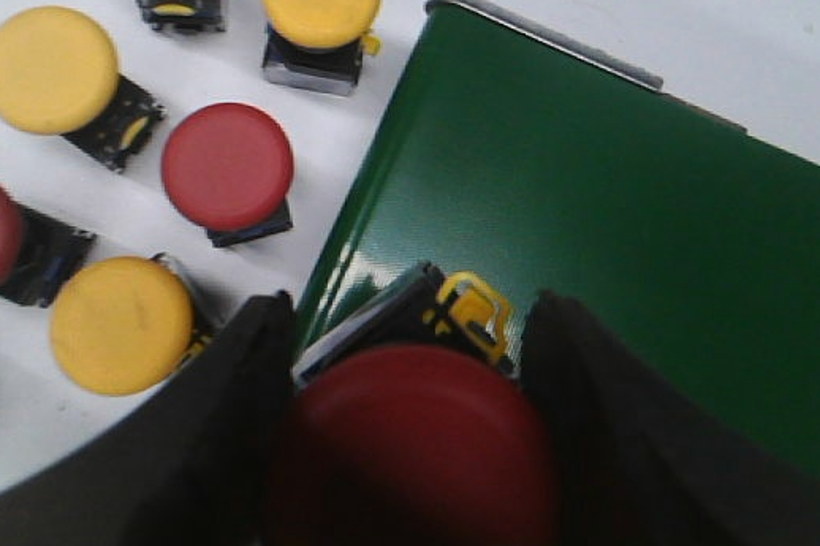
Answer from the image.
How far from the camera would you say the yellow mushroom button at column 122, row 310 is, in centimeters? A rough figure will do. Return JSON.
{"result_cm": 22}
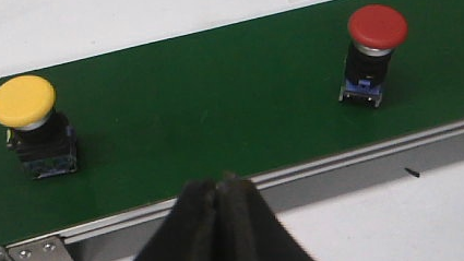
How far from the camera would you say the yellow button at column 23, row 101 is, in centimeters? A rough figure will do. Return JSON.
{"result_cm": 33}
